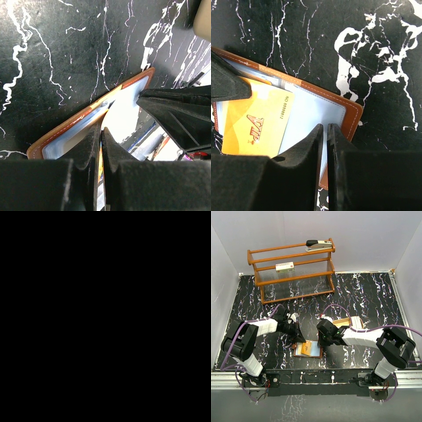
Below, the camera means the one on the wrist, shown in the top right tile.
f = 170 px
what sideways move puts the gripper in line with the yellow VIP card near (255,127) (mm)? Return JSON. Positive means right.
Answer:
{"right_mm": -69}
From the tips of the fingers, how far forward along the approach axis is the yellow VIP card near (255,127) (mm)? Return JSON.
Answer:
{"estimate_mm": 11}
